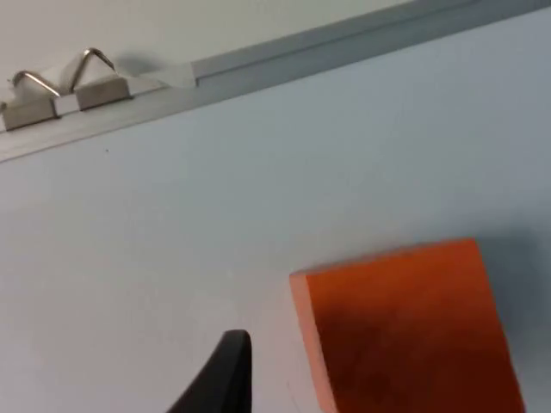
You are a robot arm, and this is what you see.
Prompt: Give me the range from the camera to the surface at (243,288). No need to be exact. Spell it out.
Response: Two hundred millimetres

Prompt: Give me the range from the camera to the surface at (247,103). No need to be exact. Spell it out.
Response: Two hundred ten millimetres

Prompt: Give me the range from the camera to the surface at (382,333). No need to be exact. Spell it out.
Response: One hundred forty-seven millimetres

Prompt: Give me the range from the camera to the surface at (415,287). No need to be exact. Spell it out.
Response: One hundred fifty millimetres

Prompt: Give me the range from the camera to the surface at (126,241). No need to be exact. Spell it out.
Response: One hundred ninety-nine millimetres

